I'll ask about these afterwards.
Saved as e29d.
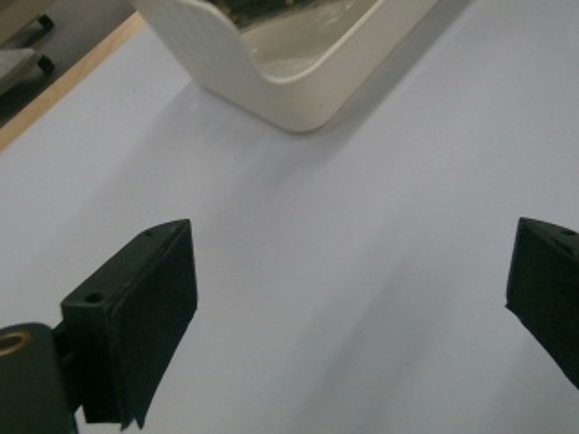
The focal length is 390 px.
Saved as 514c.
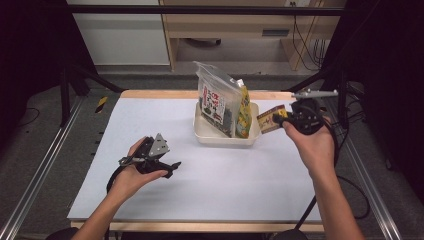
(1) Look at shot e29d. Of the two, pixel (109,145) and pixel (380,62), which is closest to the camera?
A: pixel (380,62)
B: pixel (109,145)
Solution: A
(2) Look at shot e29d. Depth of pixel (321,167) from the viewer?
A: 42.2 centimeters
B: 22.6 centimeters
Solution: B
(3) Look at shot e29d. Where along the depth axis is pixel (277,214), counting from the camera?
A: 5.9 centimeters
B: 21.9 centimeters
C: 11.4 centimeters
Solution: B
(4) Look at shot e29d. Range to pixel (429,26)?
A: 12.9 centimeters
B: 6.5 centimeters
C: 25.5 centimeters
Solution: C
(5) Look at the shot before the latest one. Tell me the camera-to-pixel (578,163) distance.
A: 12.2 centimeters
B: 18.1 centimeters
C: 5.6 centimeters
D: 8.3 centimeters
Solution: B
